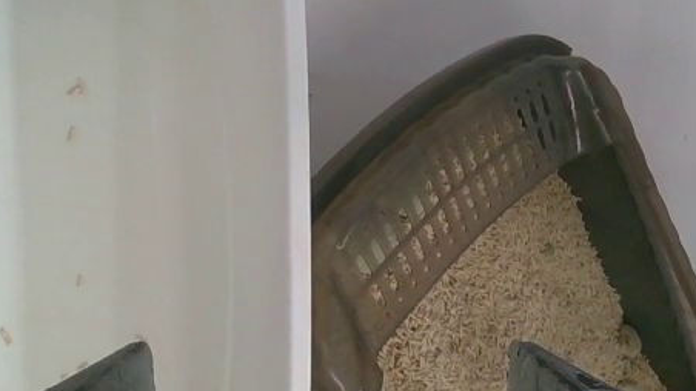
How far left/right must the TCP travel to sit in line with the white tub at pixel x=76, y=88? A rough figure will do.
left by 11 centimeters

Advance the TCP 7.6 centimeters along its approach direction: would it remain short of the white tub? Reply YES or NO.
YES

